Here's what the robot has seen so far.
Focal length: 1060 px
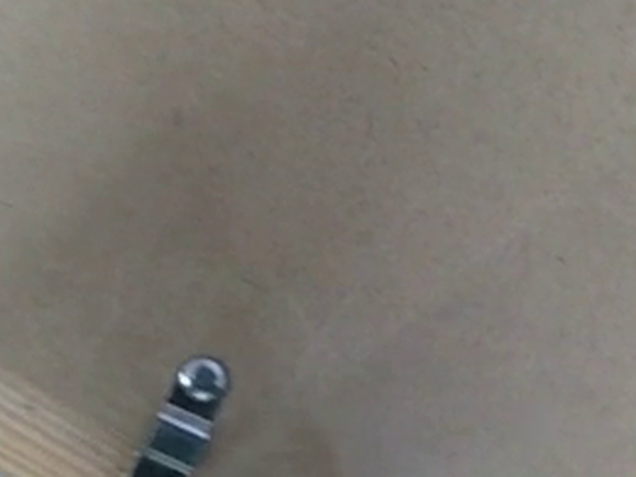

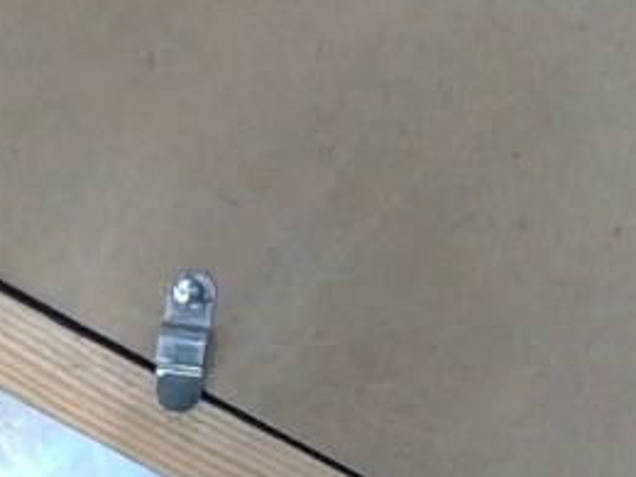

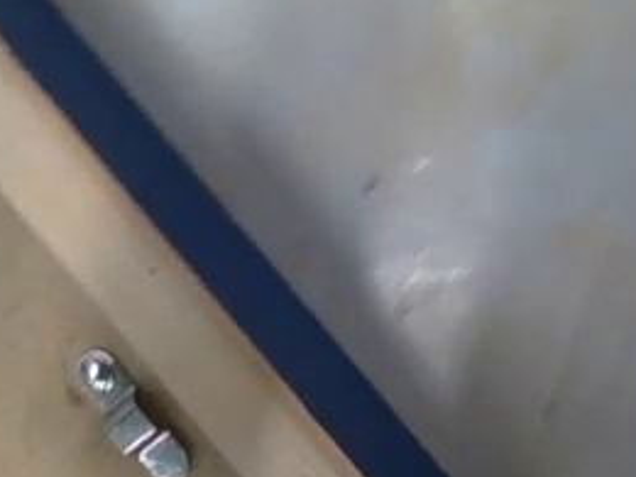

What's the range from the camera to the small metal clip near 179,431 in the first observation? 6.1 inches
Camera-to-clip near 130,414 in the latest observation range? 6.4 inches
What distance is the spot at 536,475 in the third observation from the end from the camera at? 6.6 inches
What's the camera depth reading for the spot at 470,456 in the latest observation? 5.9 inches
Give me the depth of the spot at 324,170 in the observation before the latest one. 6.8 inches
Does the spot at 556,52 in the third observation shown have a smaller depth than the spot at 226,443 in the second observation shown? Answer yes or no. Yes
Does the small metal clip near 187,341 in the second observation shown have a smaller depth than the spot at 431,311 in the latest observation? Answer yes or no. No
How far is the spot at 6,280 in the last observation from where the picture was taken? 6.5 inches
